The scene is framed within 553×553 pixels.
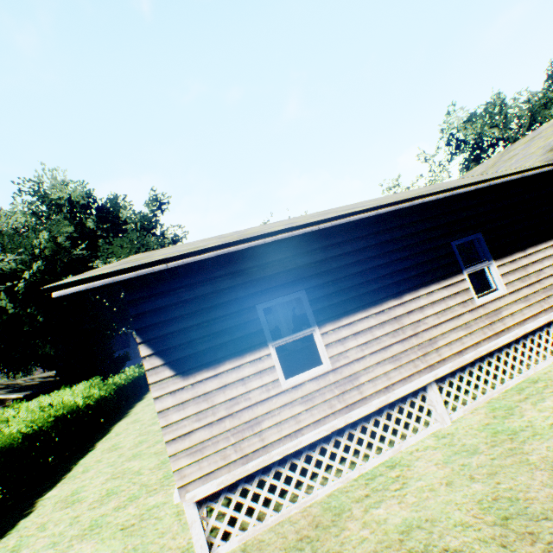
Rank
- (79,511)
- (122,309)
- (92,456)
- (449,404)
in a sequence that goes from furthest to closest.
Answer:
(122,309) > (92,456) > (79,511) > (449,404)

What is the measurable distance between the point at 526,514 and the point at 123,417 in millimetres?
20608

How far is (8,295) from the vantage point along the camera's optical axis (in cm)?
2542

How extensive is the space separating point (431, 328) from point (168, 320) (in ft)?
17.9

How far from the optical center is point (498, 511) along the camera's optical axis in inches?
140

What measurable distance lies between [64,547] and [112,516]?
3.04ft

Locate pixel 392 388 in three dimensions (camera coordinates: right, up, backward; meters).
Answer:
(2.33, -2.25, -5.55)

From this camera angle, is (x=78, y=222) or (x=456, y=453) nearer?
(x=456, y=453)

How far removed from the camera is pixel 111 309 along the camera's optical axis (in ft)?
117

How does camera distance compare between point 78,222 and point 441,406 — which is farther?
point 78,222

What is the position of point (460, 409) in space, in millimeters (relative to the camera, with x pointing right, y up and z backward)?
(3969, -2854, -5949)

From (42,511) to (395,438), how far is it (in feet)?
33.9

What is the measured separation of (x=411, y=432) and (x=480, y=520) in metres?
2.38

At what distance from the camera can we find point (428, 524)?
12.2 feet

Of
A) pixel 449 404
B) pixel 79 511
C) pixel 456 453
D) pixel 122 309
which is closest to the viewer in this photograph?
pixel 456 453

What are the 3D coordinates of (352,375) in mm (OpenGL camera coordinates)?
(1478, -1934, -5406)

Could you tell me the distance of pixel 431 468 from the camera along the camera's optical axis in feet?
15.3

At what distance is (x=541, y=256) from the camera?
7.34 metres

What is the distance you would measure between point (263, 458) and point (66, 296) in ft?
12.8

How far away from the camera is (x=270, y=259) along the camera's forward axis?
216 inches

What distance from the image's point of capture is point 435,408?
5730 millimetres

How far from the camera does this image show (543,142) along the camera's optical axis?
8.59 metres

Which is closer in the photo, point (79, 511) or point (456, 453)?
point (456, 453)
